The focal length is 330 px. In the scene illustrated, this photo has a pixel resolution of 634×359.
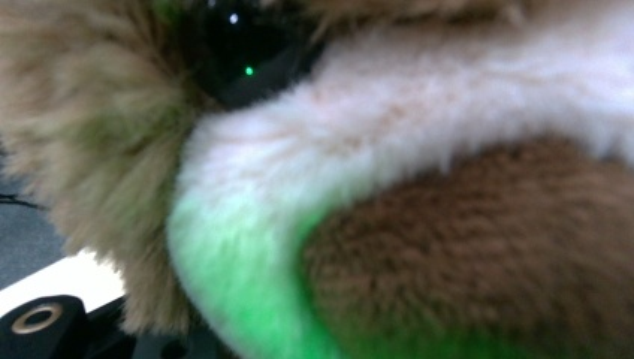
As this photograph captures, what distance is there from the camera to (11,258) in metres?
1.138

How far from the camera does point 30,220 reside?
4.128 feet

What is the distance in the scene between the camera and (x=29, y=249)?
116.5 cm
